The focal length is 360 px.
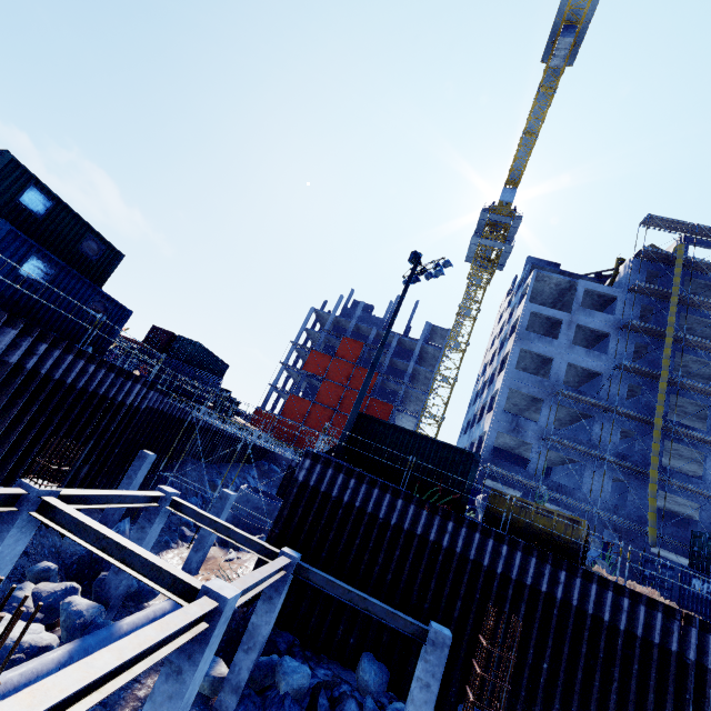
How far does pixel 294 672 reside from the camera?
10.5m

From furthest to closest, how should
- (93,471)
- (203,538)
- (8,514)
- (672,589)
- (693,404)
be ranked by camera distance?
(693,404) → (672,589) → (203,538) → (93,471) → (8,514)

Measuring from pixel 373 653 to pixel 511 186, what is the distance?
58.9m

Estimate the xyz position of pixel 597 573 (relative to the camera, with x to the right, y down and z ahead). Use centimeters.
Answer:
(855, 772, 1258)

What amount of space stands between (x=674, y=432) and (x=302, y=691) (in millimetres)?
31645

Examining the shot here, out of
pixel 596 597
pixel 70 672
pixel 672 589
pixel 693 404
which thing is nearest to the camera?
pixel 70 672

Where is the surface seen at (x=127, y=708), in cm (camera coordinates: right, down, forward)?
(-612, 945, 952)

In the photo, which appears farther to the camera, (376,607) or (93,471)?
(93,471)

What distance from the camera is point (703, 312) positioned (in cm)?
3144

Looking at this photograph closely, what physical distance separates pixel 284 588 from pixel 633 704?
1140 cm

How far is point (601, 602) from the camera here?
1205 centimetres

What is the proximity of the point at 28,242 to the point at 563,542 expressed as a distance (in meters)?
22.3

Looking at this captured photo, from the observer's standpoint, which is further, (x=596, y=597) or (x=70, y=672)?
(x=596, y=597)

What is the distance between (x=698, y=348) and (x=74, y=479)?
4338 cm

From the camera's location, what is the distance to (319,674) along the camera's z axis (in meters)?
11.3

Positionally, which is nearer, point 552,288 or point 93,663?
point 93,663

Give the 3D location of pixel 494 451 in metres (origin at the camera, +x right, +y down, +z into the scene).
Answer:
(14.31, 9.87, 36.50)

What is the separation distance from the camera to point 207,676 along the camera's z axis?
413 inches

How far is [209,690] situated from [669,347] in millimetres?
35779

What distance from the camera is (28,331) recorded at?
10.9m

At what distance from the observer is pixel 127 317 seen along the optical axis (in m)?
16.8

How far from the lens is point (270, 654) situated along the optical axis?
38.3 ft

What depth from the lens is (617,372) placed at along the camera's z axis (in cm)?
3030
